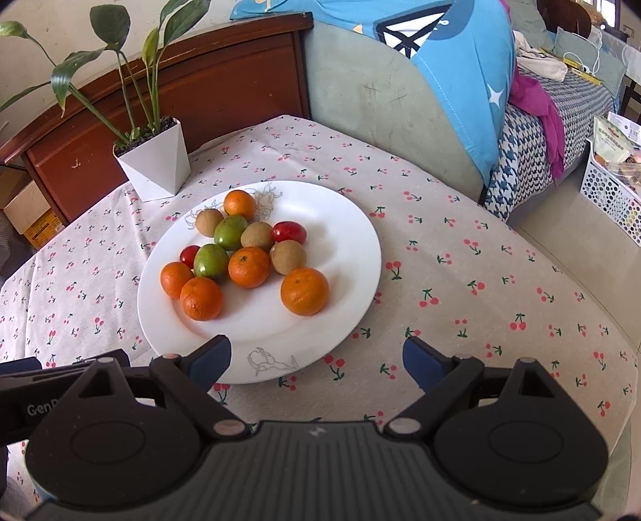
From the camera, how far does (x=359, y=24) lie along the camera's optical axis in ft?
0.913

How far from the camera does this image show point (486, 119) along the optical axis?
0.245 metres

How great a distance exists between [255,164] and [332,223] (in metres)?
0.167

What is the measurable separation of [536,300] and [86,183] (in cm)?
54.6

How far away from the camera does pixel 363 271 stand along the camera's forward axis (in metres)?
0.214

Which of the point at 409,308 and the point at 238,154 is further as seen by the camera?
the point at 238,154

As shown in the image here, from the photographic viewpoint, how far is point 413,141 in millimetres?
339

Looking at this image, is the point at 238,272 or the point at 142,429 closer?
the point at 142,429

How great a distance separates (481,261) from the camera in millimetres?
221

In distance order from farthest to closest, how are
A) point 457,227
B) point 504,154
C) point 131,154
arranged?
point 504,154 → point 131,154 → point 457,227

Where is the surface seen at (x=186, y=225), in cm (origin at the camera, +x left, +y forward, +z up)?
(12.7, 27.2, 4.4)

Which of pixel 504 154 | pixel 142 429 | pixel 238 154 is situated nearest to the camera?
pixel 142 429

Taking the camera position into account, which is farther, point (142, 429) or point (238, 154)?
point (238, 154)

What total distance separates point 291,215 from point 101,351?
215 mm

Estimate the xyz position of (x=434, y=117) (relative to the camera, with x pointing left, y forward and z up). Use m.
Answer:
(-0.134, 0.287, 0.172)

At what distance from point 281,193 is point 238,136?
0.669ft

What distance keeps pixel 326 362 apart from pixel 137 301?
16.1cm

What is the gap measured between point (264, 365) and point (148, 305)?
115 mm

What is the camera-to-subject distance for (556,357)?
6.34 inches

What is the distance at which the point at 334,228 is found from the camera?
0.824ft

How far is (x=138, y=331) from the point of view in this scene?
21.5 cm

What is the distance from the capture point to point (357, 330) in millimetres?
201

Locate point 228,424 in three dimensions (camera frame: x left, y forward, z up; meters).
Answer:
(0.019, 0.057, -0.034)
